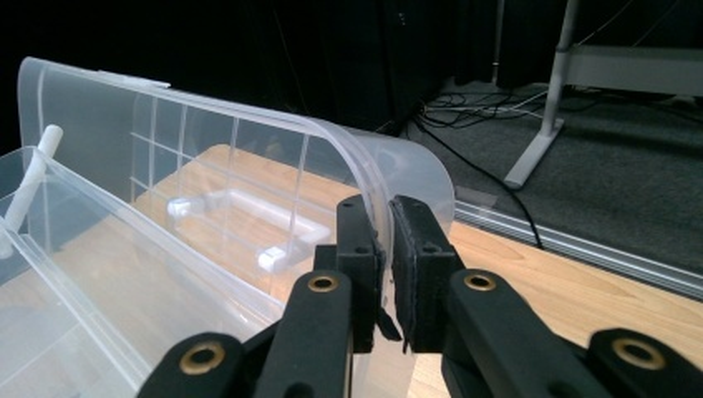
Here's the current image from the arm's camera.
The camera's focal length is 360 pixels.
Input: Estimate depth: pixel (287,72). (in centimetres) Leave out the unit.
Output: 146.7
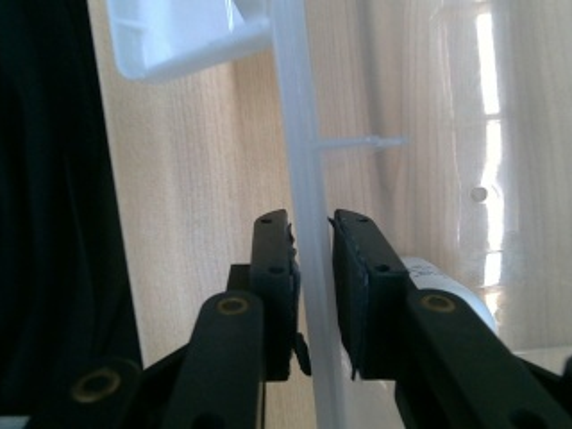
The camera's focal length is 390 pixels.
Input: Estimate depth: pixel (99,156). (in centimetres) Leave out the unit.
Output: 19.0
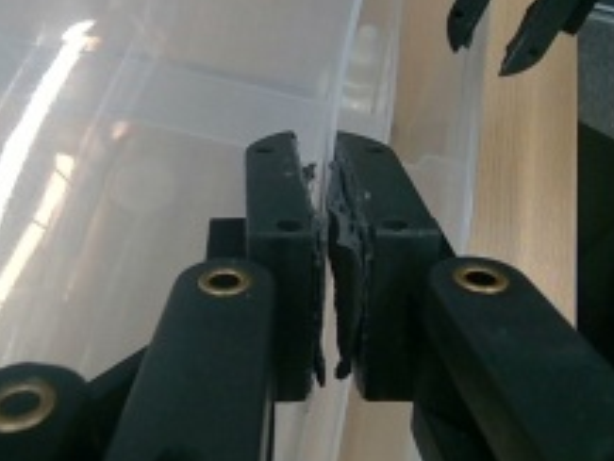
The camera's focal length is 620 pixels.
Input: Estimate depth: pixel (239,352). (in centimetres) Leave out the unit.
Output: 6.5
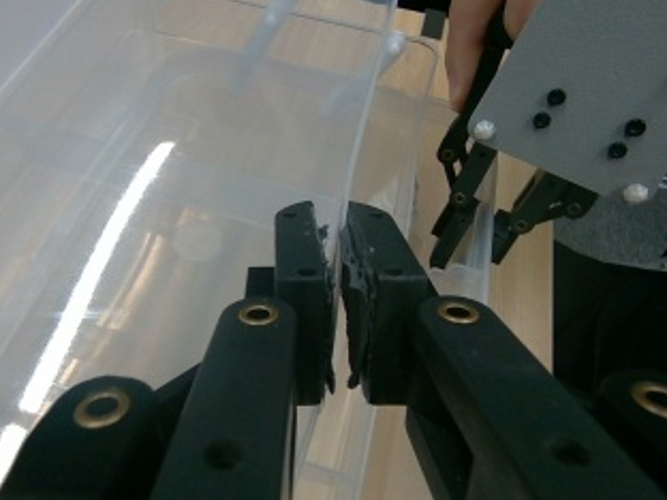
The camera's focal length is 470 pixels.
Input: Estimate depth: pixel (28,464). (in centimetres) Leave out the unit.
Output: 4.8
